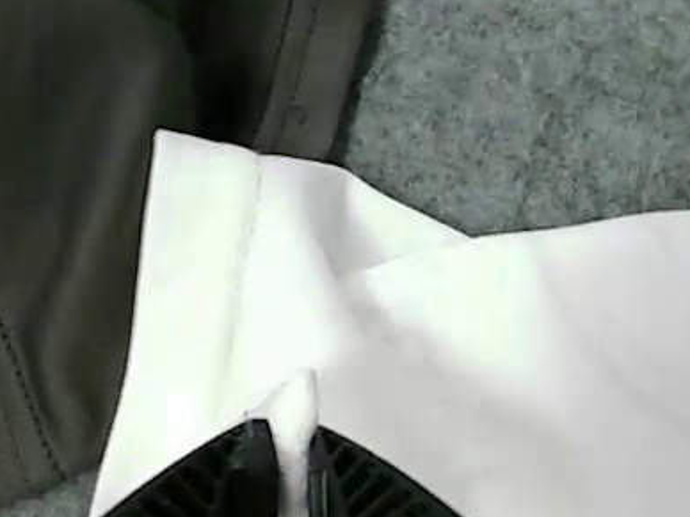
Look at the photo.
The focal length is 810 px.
Q: Give the depth of point <260, 276> relative to the camera. Tell me briefly.
A: The depth is 0.156 m.
Q: Check the photo: how much farther is point <399, 123> than the white shirt at <569, 397>? Tell me briefly.
A: About 0.028 m further away.
Q: Between point <514, 134> and point <393, 389>, which is at greater depth? Tell me briefly.
A: Point <514, 134> lies farther out.
Q: From the camera, how far is point <422, 386>? Tell me briefly.
A: Close to 0.156 m.
Q: Estimate the distance that separates the white shirt at <569, 397> and point <422, 386>. Tell me briefly.
A: Roughly 0.029 m in a straight line.
Q: Which object has the greater depth, point <568, 75> or point <466, 437>? Tell me briefly.
A: It would be point <568, 75>.
